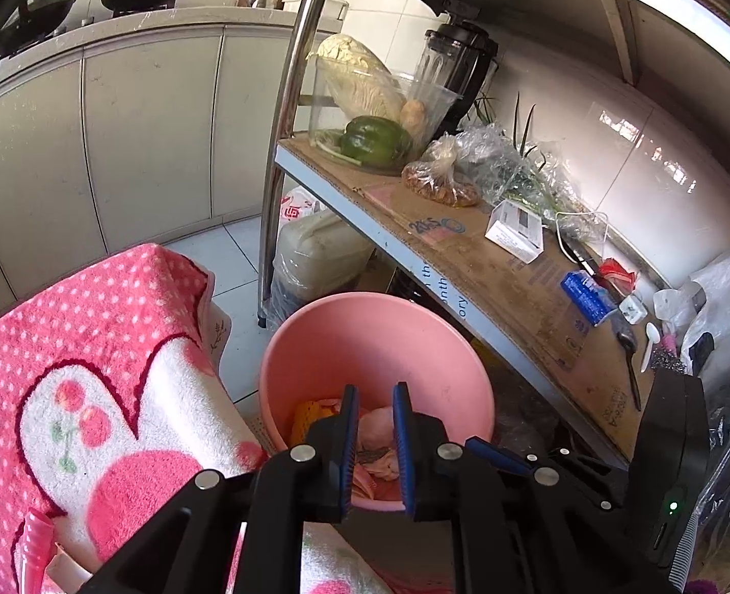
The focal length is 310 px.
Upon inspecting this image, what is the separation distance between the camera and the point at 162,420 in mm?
169

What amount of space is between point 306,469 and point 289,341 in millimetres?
233

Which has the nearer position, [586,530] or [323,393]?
[586,530]

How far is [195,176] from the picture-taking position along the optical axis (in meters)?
0.845

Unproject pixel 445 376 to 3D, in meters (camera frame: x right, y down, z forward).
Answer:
(0.096, 0.094, 0.356)

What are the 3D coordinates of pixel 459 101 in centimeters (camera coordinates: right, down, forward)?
(15.5, -33.4, 44.1)

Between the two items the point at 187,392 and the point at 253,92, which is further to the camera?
the point at 253,92

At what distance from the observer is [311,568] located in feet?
0.407

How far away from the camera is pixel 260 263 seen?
2.218ft

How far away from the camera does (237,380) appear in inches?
27.80

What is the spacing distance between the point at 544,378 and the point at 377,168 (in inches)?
13.83

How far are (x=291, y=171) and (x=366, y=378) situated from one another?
1.144ft

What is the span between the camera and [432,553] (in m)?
0.486

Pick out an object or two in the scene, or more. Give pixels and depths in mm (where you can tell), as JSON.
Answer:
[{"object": "pink plastic bucket", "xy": [380, 341], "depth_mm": 384}, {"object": "yellow foam net", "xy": [306, 415]}]

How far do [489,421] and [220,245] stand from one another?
1.015 meters

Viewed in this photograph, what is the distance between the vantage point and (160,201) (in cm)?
81.0

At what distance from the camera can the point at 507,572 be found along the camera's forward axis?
35 millimetres

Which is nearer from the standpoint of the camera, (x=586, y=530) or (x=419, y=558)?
(x=586, y=530)
